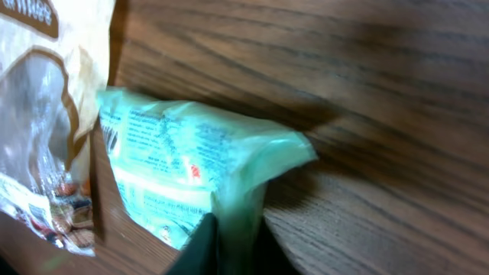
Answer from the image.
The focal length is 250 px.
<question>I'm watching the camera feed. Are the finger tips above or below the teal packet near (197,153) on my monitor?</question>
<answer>below</answer>
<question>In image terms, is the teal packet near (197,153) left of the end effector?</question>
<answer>yes</answer>
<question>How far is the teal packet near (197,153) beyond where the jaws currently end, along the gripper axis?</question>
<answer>approx. 0.021 metres</answer>
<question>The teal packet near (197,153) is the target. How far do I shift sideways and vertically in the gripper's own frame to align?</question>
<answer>left by 0.019 metres; up by 0.020 metres</answer>
